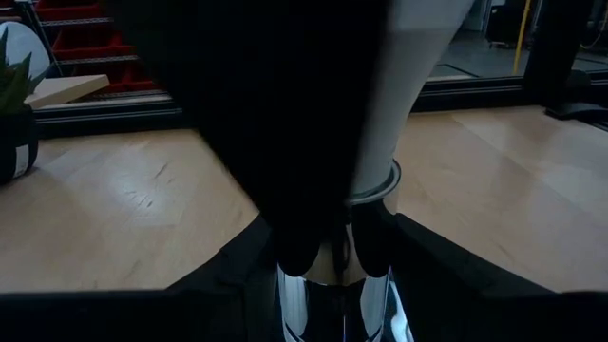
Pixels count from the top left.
Point (580, 219) — depth? Answer in a sentence.
Its depth is about 18.6 cm.
How far is the chrome socket post seen at (332, 304) from point (439, 218)? Tell me briefly.
About 13.4 cm apart.
Tell me the distance between point (454, 92) and point (475, 235). Tell me briefly.
Estimated: 25.7 cm.
Work out how far the chrome socket post seen at (332, 304) is from the camera's viewpoint. Tell me briefly.
8.8 cm or so.
How far does point (475, 235) lie from the point of view of this shot? Tell me briefly.
Somewhere near 18.1 cm.
At what distance from the camera does point (454, 92) appear? Answer in a sentence.
The depth is 38.1 cm.
How much farther away does point (17, 133) sit than point (439, 218)? Tell me briefly.
Looks like 6.6 cm.
